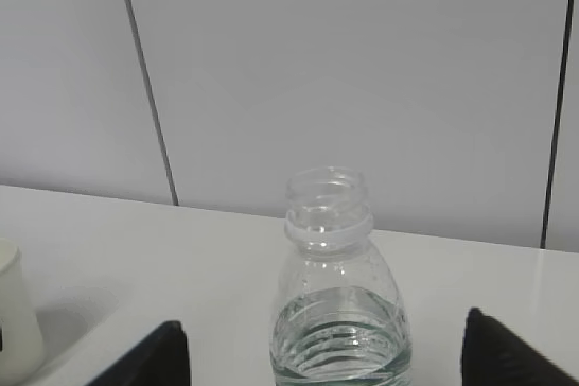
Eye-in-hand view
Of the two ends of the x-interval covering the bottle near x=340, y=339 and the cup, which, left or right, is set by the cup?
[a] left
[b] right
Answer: [a] left
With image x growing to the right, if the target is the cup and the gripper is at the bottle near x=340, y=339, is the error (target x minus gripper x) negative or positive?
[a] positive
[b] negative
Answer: [b] negative
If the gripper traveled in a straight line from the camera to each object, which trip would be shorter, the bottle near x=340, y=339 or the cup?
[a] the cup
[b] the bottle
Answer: [b] the bottle
